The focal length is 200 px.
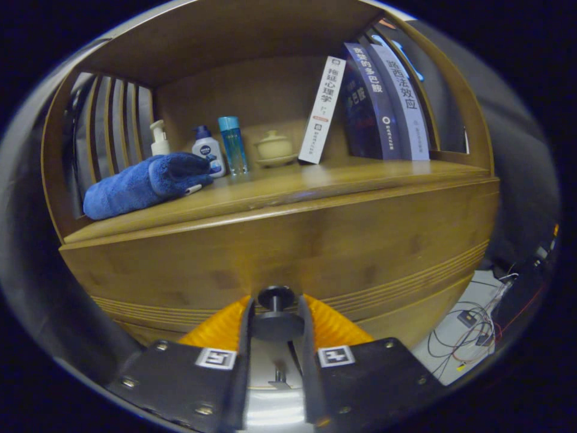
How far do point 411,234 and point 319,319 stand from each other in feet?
0.33

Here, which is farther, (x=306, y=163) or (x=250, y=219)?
(x=306, y=163)

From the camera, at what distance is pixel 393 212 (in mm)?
126

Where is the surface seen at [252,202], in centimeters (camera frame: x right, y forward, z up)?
(-2.4, 12.7, 1.0)

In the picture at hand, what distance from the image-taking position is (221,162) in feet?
1.29

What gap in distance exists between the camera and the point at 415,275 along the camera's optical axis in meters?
0.14

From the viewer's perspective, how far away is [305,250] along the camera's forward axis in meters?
0.13

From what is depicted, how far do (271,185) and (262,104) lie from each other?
0.38 meters

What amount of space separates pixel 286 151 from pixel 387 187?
26.9cm

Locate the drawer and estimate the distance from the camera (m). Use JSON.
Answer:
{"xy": [309, 252], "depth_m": 0.129}

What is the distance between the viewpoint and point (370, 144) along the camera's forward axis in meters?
0.30

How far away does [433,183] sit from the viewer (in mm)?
128

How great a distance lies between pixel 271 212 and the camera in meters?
0.12

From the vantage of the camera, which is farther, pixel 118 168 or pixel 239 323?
pixel 118 168

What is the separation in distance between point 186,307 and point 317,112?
0.34 meters

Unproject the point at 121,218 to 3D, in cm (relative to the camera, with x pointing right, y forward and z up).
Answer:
(-18.7, 16.2, 0.1)

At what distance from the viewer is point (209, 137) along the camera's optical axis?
0.37 metres

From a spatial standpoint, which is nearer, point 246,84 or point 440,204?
point 440,204
